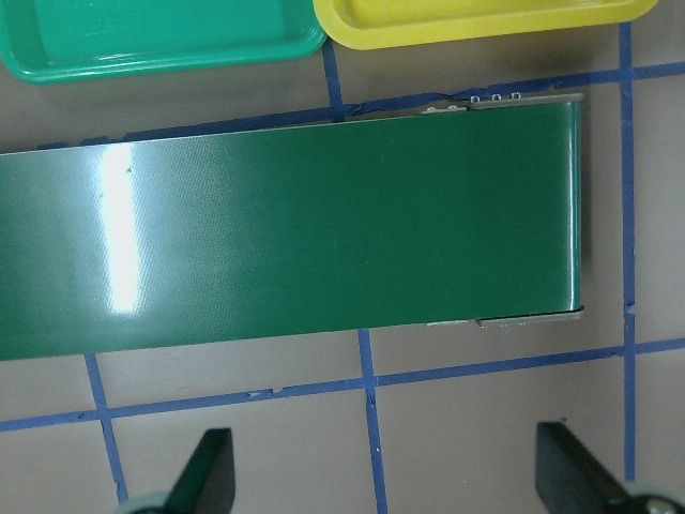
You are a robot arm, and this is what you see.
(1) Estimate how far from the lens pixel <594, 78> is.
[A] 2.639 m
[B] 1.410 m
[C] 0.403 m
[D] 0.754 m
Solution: [C]
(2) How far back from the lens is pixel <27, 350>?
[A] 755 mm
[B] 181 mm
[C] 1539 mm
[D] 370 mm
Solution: [D]
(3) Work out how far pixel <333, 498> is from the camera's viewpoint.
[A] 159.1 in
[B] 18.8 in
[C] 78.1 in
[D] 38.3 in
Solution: [B]
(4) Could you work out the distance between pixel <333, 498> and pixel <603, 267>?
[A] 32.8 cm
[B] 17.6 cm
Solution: [A]
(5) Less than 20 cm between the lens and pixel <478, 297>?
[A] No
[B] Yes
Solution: [A]
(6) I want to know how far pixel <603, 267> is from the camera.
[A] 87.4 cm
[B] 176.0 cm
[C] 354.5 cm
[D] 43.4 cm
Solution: [D]
